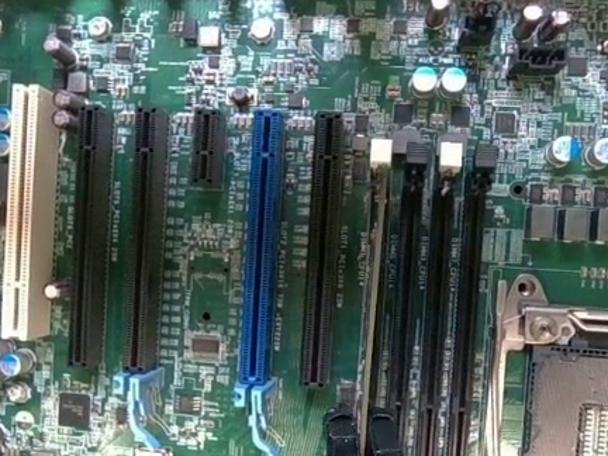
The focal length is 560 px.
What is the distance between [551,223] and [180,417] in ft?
0.463

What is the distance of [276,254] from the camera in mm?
189

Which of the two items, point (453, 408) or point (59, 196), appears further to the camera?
point (59, 196)

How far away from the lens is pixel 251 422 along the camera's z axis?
0.568 feet

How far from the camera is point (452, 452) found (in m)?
0.176

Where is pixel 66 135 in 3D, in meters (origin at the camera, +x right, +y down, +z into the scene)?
(-0.084, -0.033, 0.201)

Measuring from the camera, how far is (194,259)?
194 millimetres

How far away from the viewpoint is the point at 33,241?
188mm

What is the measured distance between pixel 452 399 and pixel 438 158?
79 mm

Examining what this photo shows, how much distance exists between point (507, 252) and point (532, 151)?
34 millimetres

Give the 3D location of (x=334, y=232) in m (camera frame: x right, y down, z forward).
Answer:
(0.010, 0.002, 0.184)

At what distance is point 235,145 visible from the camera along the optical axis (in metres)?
0.195

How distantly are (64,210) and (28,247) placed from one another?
0.78 inches

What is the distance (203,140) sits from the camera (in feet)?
0.612

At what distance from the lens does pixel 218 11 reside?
19.8 centimetres

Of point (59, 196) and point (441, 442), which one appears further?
point (59, 196)

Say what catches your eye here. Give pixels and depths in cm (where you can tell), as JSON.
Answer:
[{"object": "ram", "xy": [373, 282]}, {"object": "big green motherboard", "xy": [203, 282], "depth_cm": 19.4}]
